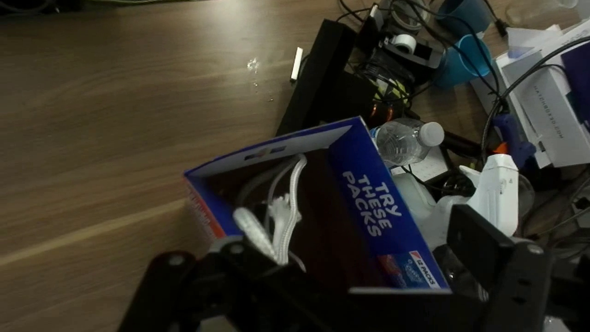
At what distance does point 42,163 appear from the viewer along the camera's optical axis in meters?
0.418

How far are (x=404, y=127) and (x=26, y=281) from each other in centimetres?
48.7

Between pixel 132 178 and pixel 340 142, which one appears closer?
pixel 340 142

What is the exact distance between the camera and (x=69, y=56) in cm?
44.7

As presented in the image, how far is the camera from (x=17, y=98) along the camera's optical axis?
41.9 centimetres

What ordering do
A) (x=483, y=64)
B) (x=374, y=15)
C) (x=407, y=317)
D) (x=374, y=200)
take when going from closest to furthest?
(x=407, y=317) < (x=374, y=200) < (x=374, y=15) < (x=483, y=64)

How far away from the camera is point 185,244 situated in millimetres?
460

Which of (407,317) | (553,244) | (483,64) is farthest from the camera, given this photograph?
(553,244)

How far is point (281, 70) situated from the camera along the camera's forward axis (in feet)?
1.807

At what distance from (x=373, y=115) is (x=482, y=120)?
308 mm

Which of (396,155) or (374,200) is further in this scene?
(396,155)

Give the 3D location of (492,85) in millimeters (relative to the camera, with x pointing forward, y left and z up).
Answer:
(620, -359, 151)

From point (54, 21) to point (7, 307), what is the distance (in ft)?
1.173

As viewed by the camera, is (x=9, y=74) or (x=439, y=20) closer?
(x=9, y=74)

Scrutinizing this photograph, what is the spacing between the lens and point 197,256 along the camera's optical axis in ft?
1.520

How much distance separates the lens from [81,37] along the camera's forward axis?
1.494 ft

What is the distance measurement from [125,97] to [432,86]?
537mm

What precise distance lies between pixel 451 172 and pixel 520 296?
57.0 centimetres

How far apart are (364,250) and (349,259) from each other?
0.176 feet

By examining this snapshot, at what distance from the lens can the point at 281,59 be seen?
553 millimetres

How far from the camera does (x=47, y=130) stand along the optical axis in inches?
16.73

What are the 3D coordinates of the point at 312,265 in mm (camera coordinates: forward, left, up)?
(499, -24, -144)

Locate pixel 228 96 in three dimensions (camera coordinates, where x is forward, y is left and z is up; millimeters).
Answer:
(512, 103, 108)
